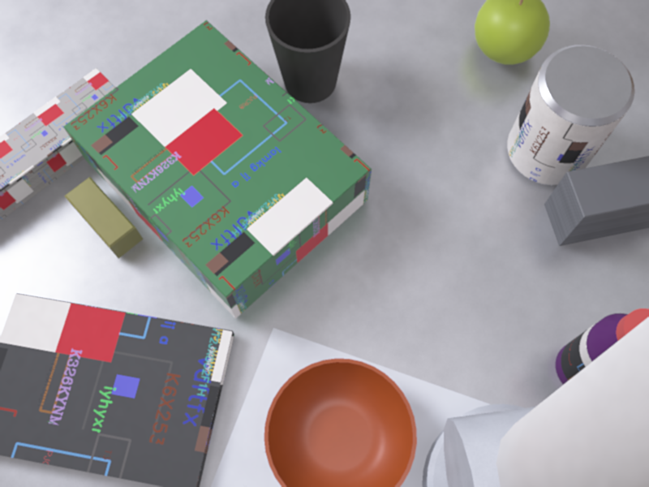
The nearer to the camera, of the cup at (308, 32) and the bowl at (340, 428), is the bowl.
Straight-line distance, the point at (375, 440) to the point at (36, 383): 0.27 m.
Relative to the camera, the box at (221, 165) sits at a depth of 0.57 m.
The distance between the lens and the block at (104, 217) is 0.59 m.
From the lens, the point at (621, 42) is about 0.69 m away.
The distance from the camera to the point at (300, 158) comes out to 0.57 m.
